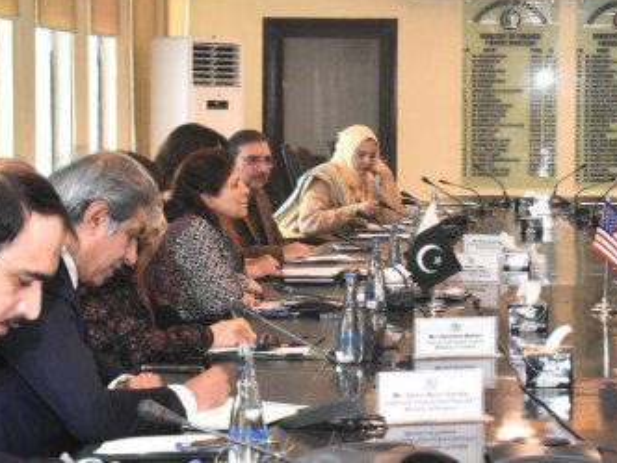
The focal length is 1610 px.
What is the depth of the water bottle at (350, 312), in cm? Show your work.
Edges: (353, 270), (347, 364)
Physical size parallel to the image plane: about 20.7 cm
Apparent size = sqrt((353 - 347)^2 + (364 - 270)^2) = 94 px
Depth = focal length * physical size / apparent size = 1610 * 20.7 / 94 = 354.5 cm
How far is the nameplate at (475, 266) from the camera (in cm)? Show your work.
Edges: (454, 278), (502, 278)
Physical size parallel to the image plane: about 15.7 cm
Apparent size = 502 - 454 = 48 px
Depth = focal length * physical size / apparent size = 1610 * 15.7 / 48 = 526.6 cm
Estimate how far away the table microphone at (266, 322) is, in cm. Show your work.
Edges: (232, 304), (336, 362)
Physical size parallel to the image plane: about 27.1 cm
Apparent size = sqrt((336 - 232)^2 + (362 - 304)^2) = 119 px
Depth = focal length * physical size / apparent size = 1610 * 27.1 / 119 = 366.6 cm
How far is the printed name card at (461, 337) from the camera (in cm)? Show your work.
Edges: (412, 338), (498, 336)
Physical size parallel to the image plane: about 19.4 cm
Apparent size = sqrt((498 - 412)^2 + (338 - 336)^2) = 86 px
Depth = focal length * physical size / apparent size = 1610 * 19.4 / 86 = 363.2 cm
